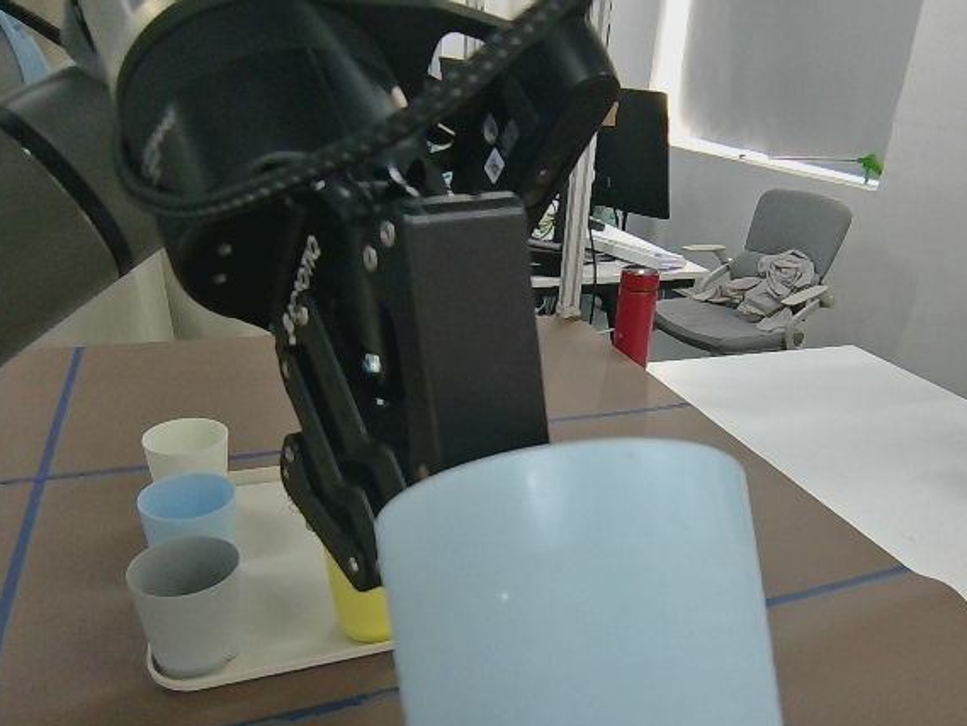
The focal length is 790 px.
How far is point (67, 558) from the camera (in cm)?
70.6
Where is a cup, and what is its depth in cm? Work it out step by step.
Pixel: (186, 578)
Opposite edges: (182, 539), (182, 677)
Span in the image = 677 − 539 = 138 px
Physical span ≈ 10.0 cm
Distance = focal length × physical span ÷ span in the image = 790 × 10.0 ÷ 138 = 57.2 cm
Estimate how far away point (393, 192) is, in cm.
19.0
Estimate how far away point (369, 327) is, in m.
0.183
